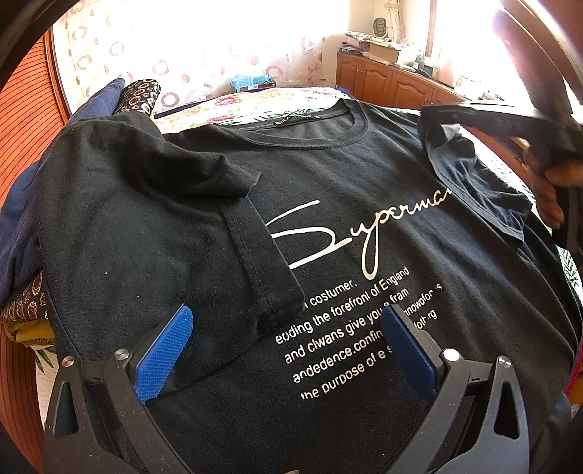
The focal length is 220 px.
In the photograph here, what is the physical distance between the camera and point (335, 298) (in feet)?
0.379

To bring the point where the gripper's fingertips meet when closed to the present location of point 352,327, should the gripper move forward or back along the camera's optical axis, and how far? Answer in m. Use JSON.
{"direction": "back", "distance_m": 0.025}

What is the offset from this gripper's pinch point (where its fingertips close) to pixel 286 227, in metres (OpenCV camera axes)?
(0.000, -0.046, 0.014)

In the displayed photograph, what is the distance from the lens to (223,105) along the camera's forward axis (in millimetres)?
955

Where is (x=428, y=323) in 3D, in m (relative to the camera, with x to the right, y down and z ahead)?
(0.081, 0.044, 0.104)

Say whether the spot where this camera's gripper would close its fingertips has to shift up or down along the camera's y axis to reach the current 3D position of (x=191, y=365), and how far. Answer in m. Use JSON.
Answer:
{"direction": "down", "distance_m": 0.023}

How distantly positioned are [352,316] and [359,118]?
249 millimetres

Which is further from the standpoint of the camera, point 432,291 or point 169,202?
point 169,202

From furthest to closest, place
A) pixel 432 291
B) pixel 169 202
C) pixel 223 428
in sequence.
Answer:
pixel 169 202
pixel 432 291
pixel 223 428

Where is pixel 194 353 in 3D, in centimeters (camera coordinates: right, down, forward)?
(-4.5, 5.3, 9.5)

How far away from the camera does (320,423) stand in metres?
0.076

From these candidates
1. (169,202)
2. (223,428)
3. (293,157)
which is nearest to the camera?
(223,428)

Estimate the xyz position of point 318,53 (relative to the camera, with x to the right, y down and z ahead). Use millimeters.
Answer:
(269, -1598, 1350)

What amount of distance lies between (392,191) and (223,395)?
0.595ft

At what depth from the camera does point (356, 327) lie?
0.105 metres

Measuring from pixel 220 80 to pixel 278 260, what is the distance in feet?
5.975

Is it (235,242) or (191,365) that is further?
(235,242)

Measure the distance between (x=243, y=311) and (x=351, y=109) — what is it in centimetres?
28.5

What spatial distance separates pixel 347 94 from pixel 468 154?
118.5cm

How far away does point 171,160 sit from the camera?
13.2 cm

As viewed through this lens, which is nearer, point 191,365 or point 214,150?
point 191,365

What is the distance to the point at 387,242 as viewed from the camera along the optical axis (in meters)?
0.137

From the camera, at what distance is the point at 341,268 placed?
126 mm

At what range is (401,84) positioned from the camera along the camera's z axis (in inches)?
41.54

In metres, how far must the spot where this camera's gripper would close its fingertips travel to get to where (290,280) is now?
0.019

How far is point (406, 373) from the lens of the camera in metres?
0.074

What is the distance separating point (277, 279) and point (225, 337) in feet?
0.137
